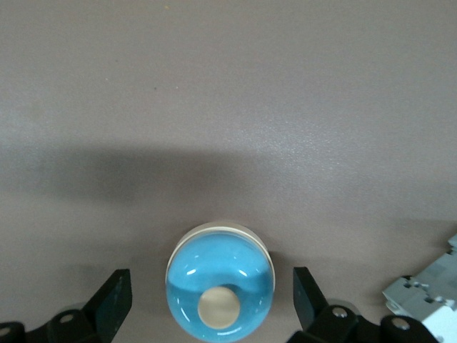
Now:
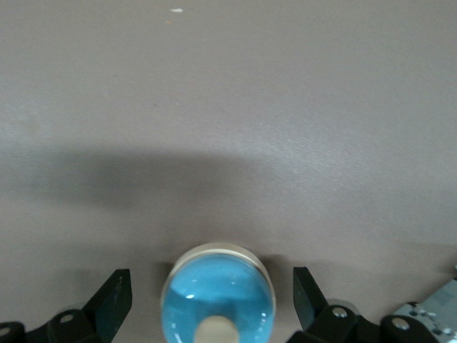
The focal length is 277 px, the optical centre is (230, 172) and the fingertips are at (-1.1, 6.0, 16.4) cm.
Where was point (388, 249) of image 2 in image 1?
[383, 224]
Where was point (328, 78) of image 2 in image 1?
[327, 72]
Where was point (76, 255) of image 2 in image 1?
[78, 250]
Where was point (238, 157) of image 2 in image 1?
[237, 153]
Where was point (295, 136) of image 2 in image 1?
[295, 132]
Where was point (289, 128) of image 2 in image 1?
[289, 124]
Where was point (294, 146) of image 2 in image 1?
[294, 142]
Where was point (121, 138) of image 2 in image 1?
[122, 123]
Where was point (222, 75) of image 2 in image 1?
[220, 60]
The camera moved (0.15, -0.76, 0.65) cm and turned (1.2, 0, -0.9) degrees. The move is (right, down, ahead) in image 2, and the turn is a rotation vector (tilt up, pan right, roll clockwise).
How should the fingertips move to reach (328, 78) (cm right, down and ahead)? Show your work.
In image 1: (327, 72)
Lens distortion: small
With the camera's turn undone = (327, 72) rotated by (-1.2, 0, 0.9) degrees = (328, 80)
Disparity in y = 80 - 78 = 2 px, too small to triangulate
Estimated depth ≈ 16.1 cm
Right of the camera = (x - centre x) * depth / focal length = (328 - 230) * 16.1 / 277 = 5.7 cm
Down from the camera = (y - centre y) * depth / focal length = (78 - 172) * 16.1 / 277 = -5.5 cm
Offset = (right, down, depth) - fingertips = (5.7, -5.5, 16.1) - (-1.1, 6.0, 16.4) = (6.8, -11.5, -0.3) cm
Would closing now pinch that exact spot? no
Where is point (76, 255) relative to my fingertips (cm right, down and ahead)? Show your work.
In image 1: (78, 250)
Lens distortion: small
With the camera's turn undone = (78, 250) rotated by (-1.2, 0, 0.9) degrees = (76, 254)
Disparity in y = 254 - 255 = -1 px, too small to triangulate
Estimated depth ≈ 16.0 cm
Right of the camera = (x - centre x) * depth / focal length = (76 - 230) * 16.0 / 277 = -8.9 cm
Down from the camera = (y - centre y) * depth / focal length = (255 - 172) * 16.0 / 277 = 4.8 cm
Offset = (right, down, depth) - fingertips = (-8.9, 4.8, 16.0) - (-1.1, 6.0, 16.4) = (-7.8, -1.2, -0.4) cm
Would closing now pinch that exact spot? no
